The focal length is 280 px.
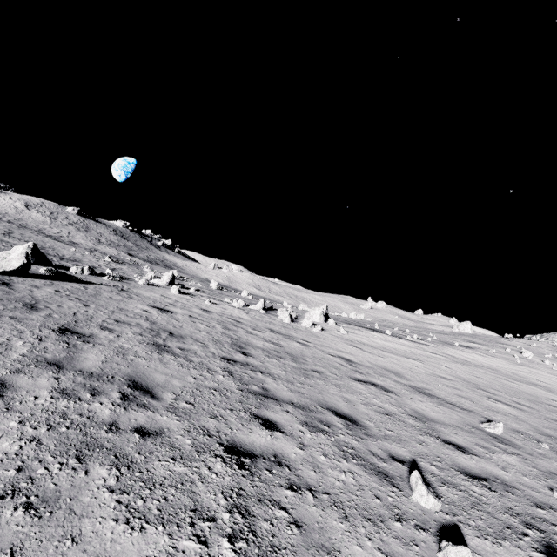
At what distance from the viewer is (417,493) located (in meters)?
3.83

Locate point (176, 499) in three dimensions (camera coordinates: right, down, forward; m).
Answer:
(-1.06, 2.30, 2.89)

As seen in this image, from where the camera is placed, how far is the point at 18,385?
4.22 metres

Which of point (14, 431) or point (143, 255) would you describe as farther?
point (143, 255)

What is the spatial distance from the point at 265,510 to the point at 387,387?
685cm

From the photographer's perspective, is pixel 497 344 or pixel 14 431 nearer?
pixel 14 431

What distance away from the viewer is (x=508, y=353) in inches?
874

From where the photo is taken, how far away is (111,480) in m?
2.93

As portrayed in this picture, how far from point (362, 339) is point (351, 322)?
798 centimetres

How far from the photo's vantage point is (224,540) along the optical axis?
2.59 meters

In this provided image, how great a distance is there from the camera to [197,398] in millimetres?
5215

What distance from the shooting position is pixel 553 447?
278 inches

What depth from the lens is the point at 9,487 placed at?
2.57 m

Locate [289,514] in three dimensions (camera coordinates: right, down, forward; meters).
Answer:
(0.12, 2.60, 3.06)

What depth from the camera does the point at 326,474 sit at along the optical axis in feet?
12.8

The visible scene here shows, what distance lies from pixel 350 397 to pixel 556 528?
3919 mm

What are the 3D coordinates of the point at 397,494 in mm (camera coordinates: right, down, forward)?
(1638, 2982, 3840)

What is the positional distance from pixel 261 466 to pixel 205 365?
3.66m

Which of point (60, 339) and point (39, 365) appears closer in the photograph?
point (39, 365)

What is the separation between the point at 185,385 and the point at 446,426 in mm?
6242

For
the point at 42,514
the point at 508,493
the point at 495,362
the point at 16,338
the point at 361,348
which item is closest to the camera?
the point at 42,514

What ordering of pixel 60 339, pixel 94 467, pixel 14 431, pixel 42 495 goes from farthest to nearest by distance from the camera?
pixel 60 339 > pixel 14 431 > pixel 94 467 > pixel 42 495

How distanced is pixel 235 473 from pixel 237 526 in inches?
29.1
